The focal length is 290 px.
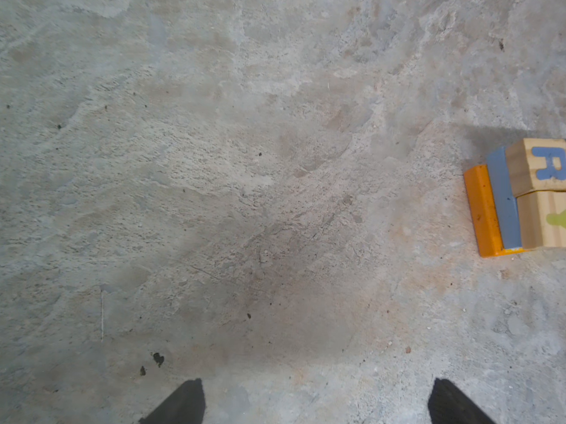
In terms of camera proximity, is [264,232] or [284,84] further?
[284,84]

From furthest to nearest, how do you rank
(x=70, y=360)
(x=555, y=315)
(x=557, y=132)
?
1. (x=557, y=132)
2. (x=555, y=315)
3. (x=70, y=360)

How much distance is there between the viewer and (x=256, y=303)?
16.5 centimetres

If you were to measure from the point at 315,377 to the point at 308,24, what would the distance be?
0.219 m

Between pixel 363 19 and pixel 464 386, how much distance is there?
0.813 feet

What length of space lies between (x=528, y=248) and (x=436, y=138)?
0.090m

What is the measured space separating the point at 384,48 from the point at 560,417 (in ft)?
0.877

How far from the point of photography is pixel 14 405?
0.148m

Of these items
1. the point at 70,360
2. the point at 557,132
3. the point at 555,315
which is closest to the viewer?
the point at 70,360

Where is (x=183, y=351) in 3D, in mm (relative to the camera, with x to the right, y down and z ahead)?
(-52, 70, 157)

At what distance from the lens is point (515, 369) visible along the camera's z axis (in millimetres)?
165

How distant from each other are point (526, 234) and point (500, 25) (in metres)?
0.178

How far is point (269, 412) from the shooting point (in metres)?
0.152

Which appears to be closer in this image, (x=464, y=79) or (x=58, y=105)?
(x=58, y=105)

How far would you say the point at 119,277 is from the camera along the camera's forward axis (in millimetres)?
164

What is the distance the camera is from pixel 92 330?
15.8 cm

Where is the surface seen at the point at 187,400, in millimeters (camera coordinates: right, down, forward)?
(-27, 50, 83)

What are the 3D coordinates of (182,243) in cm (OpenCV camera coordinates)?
(-5.6, 1.7, 17.0)

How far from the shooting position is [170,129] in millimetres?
185

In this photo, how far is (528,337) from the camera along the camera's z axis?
0.170 metres

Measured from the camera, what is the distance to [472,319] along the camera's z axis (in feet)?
0.558

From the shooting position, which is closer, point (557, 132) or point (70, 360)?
point (70, 360)

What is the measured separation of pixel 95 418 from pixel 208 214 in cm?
10.9
